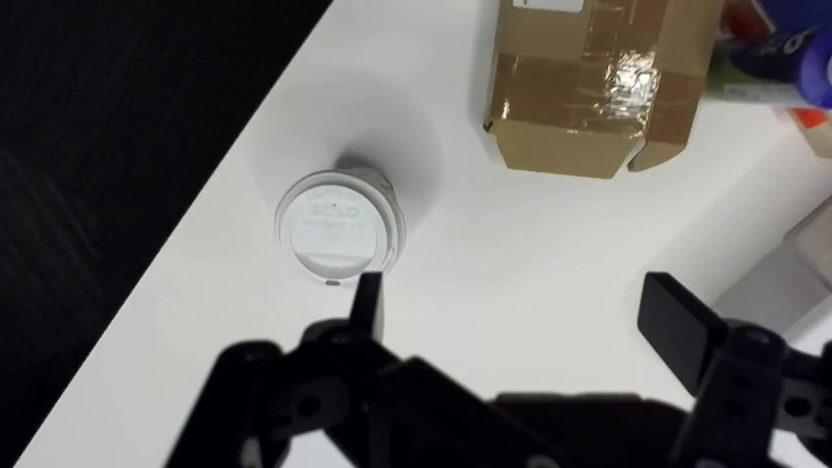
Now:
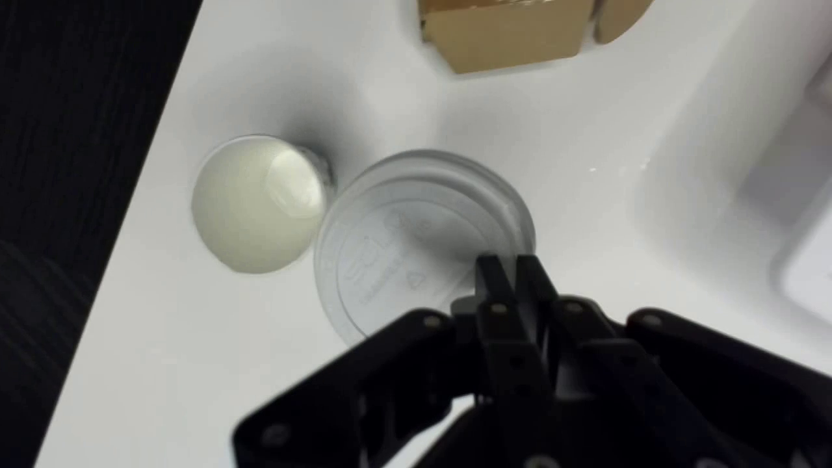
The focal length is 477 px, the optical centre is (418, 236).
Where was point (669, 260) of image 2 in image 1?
[641, 345]
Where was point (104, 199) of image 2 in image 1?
[116, 134]
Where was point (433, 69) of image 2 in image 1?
[486, 151]
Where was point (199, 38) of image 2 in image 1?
[290, 79]
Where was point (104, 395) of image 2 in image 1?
[132, 359]
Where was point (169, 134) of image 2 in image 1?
[245, 154]
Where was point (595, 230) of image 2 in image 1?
[587, 309]
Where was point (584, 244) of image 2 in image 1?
[575, 318]
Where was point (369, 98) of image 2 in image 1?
[426, 162]
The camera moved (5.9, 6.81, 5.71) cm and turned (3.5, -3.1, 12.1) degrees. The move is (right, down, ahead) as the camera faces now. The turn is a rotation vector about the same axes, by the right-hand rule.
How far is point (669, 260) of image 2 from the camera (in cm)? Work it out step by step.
In image 1: (641, 345)
Lens distortion: small
With the camera's turn undone = (641, 345) rotated by (-3.5, 3.1, -12.1) degrees = (698, 325)
Disparity in y = 325 - 260 = 65 px
Pixels from centre = 325 - 236 = 89 px
Depth = (focal length * move down - pixels from centre * move ahead) / disparity = (477 * 6.81 - 89 * 5.71) / 65 = (3248.37 - 508.19) / 65 = 2740.18 / 65 = 42.2 cm
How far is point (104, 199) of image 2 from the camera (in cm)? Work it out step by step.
In image 1: (116, 134)
Lens distortion: small
With the camera's turn undone = (116, 134) rotated by (-3.5, 3.1, -12.1) degrees = (142, 227)
Disparity in x = 142 - 104 = 38 px
Pixels from centre = 142 - 418 = -276 px
Depth = (focal length * move right - pixels from centre * move ahead) / disparity = (477 * 5.9 - (-276) * 5.71) / 38 = (2814.3 - (-1575.96)) / 38 = 4390.26 / 38 = 115.5 cm
